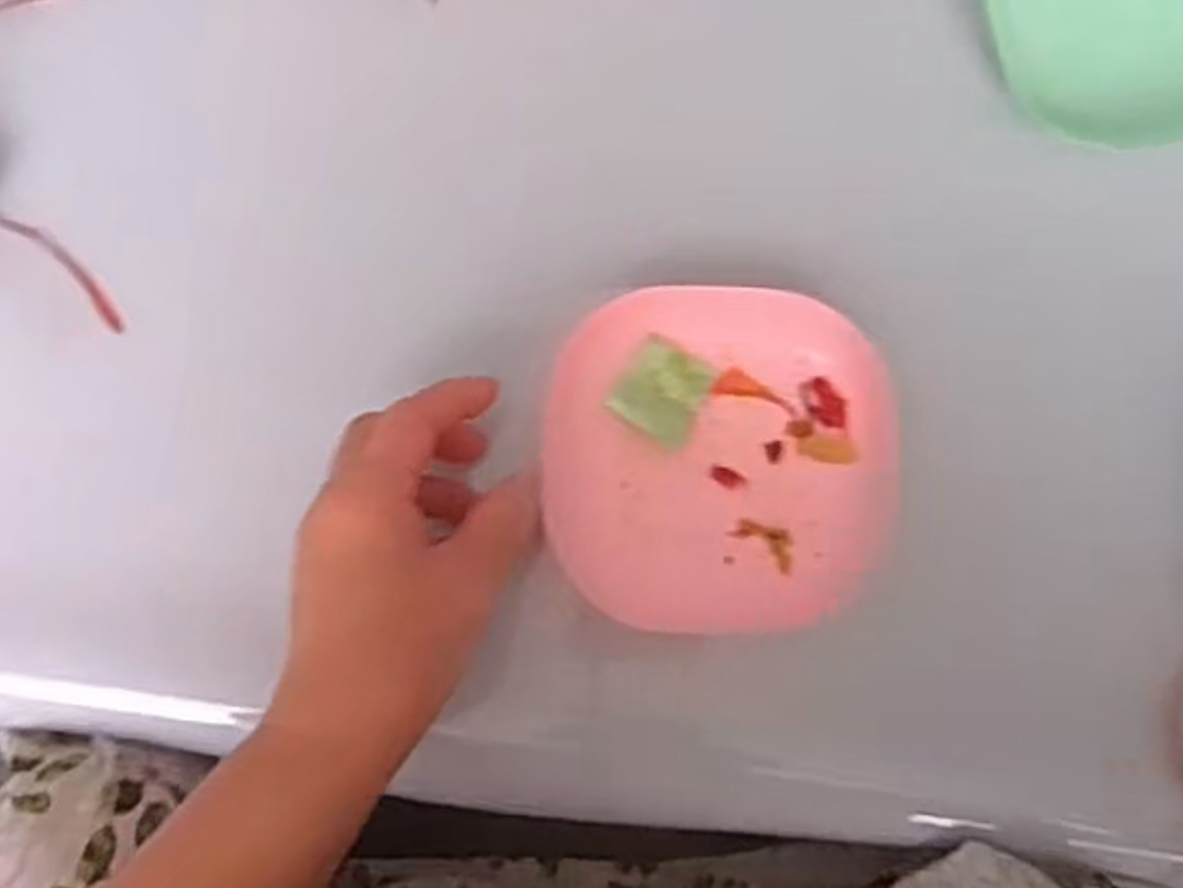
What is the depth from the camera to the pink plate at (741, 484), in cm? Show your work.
Edges: (539, 461), (898, 461)
Actual size parallel to the image plane ≈ 13.6 cm
Size in the image = 898 - 539 = 359 px
Focal length ≈ 1200 px
Distance = focal length · actual size / size in the image = 1200 · 13.6 / 359 = 45.5 cm
